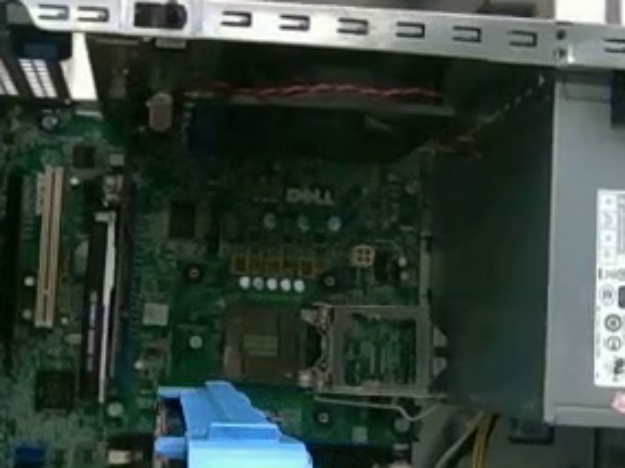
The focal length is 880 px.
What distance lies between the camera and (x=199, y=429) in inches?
5.37

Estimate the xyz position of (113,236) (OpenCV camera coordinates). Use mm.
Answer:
(-93, 1, 400)

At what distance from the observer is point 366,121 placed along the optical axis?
383 mm

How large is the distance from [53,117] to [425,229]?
215mm

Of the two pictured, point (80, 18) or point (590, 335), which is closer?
point (80, 18)

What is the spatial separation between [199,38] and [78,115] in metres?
0.165

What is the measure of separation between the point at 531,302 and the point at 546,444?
6.67 inches

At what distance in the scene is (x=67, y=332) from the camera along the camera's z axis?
457mm

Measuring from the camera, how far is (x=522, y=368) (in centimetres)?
37.7

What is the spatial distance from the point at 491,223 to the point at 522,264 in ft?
0.138

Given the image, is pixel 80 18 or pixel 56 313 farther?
pixel 56 313

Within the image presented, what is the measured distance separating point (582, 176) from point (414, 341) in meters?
0.153

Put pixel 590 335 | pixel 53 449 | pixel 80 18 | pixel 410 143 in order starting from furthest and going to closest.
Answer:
pixel 53 449 → pixel 410 143 → pixel 590 335 → pixel 80 18

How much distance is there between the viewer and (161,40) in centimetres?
33.7

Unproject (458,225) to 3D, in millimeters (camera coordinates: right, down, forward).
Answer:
(73, -4, 467)

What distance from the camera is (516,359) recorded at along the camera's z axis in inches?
15.05

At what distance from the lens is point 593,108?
37.1 cm

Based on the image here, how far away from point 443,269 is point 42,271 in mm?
213

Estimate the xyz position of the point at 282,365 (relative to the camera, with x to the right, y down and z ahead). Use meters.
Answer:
(-0.017, 0.072, 0.475)

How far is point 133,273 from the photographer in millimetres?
468

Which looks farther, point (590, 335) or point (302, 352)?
point (302, 352)

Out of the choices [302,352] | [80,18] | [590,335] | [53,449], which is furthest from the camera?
[302,352]

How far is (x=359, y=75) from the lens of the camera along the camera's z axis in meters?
0.357
